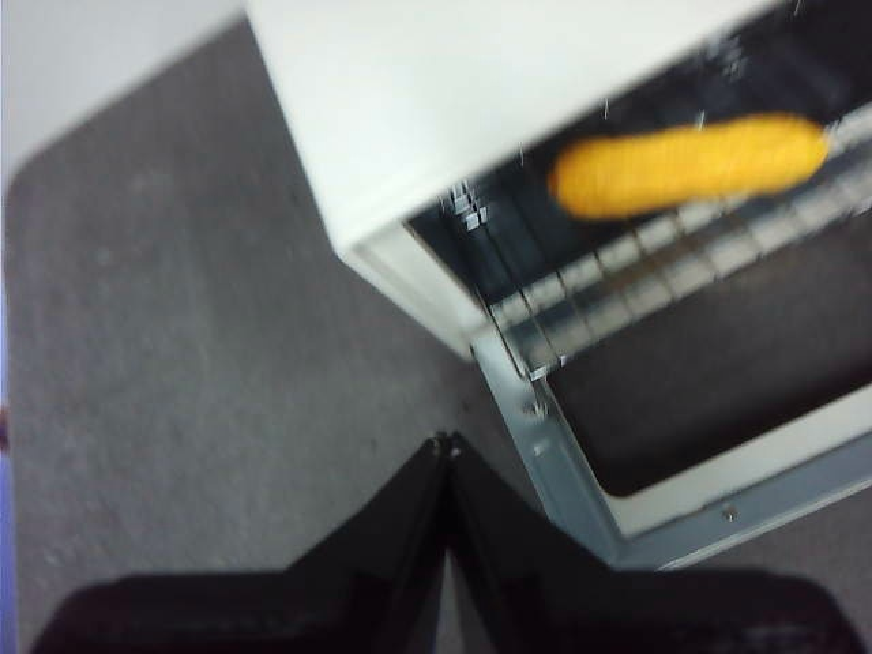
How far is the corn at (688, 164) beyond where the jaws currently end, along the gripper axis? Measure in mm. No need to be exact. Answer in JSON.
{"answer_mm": 196}
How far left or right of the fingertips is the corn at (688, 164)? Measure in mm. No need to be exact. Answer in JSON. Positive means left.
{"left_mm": -113}
